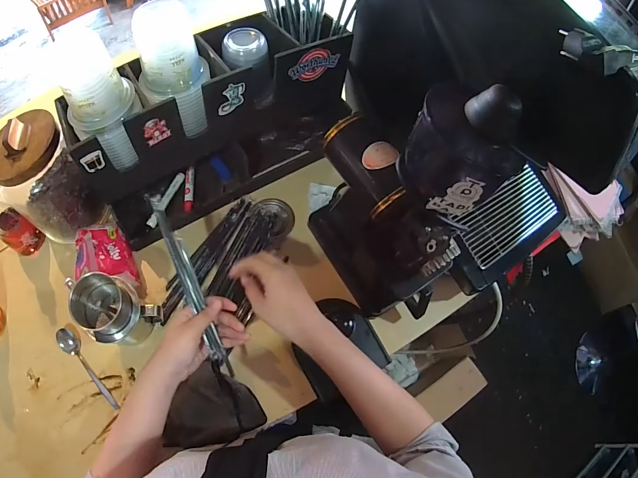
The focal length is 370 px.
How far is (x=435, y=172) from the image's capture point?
0.329m

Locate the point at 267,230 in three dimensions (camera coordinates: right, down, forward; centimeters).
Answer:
(-8.0, -1.3, 57.1)

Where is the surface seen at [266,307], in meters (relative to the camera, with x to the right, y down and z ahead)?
(-0.062, 0.081, 0.428)

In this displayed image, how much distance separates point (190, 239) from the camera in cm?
56.2

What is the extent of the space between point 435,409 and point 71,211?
1283 mm

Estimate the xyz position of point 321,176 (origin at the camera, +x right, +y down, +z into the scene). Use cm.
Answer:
(0.6, -10.8, 64.1)

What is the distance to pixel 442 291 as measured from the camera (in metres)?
0.574

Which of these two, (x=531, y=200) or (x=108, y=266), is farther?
(x=531, y=200)

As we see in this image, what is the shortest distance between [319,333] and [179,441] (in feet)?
0.862

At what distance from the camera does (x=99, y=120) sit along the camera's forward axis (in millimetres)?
362

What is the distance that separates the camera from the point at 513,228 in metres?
0.555

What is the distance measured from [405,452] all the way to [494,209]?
0.393 metres

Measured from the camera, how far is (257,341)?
0.525 meters

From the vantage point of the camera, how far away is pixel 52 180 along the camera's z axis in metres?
0.473

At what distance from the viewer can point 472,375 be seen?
121.5cm

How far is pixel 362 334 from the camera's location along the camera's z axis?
544 mm

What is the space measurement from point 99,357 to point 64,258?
0.193 metres

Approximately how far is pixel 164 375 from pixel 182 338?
52mm

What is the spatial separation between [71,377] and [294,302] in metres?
0.381
